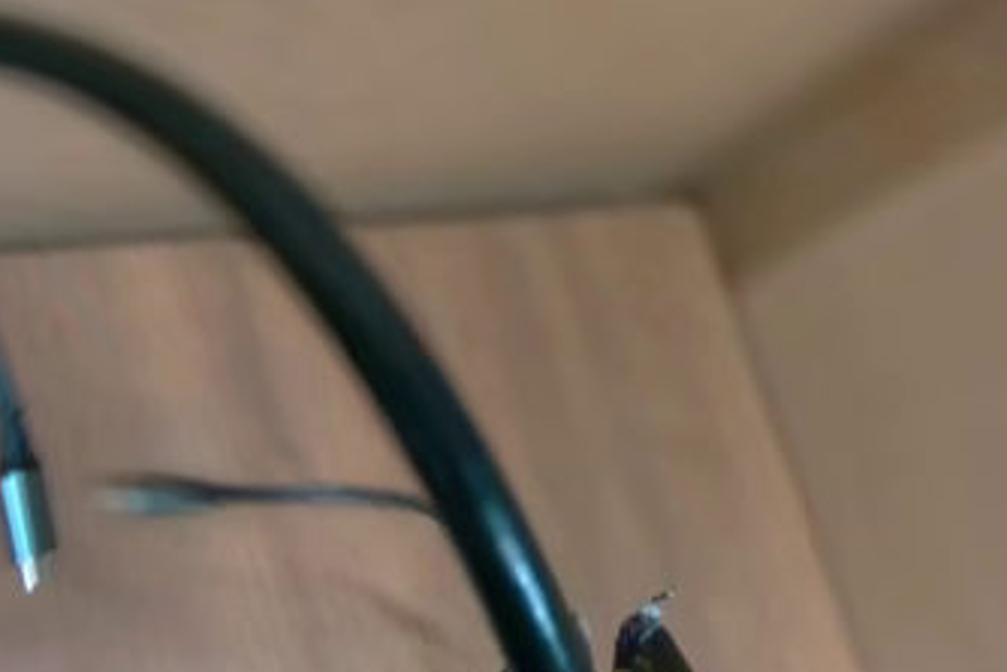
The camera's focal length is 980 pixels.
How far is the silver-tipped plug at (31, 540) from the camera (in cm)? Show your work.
Actual size: about 3.8 cm
Endpoints: (17, 468), (40, 580)
Size in pixels = sqrt((40 - 17)^2 + (580 - 468)^2) = 114 px
Distance from the camera = focal length * actual size / size in pixels = 980 * 3.8 / 114 = 32.7 cm
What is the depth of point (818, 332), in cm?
50.6
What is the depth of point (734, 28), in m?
0.389
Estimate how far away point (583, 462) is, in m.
0.456
